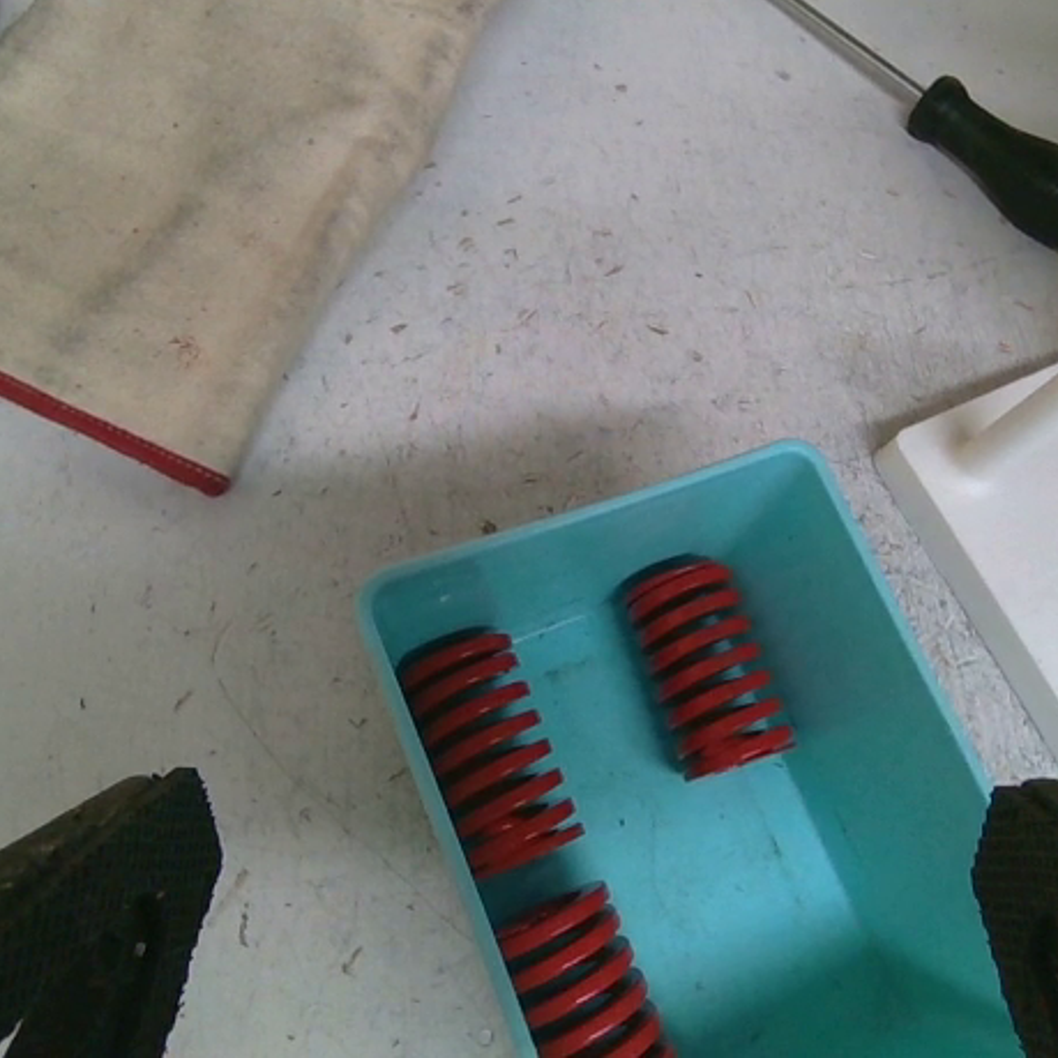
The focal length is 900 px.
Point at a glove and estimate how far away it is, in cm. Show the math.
Pixel: (148, 183)
Edge pixels: (9, 26), (370, 243)
Apparent size = √((370 - 9)² + (243 - 26)²) = 421 px
Real size ≈ 13.2 cm
Distance from the camera = focal length × real size / apparent size = 900 × 13.2 / 421 = 28.2 cm
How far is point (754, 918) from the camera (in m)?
0.23
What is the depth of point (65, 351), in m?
0.23
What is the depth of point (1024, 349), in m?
0.33
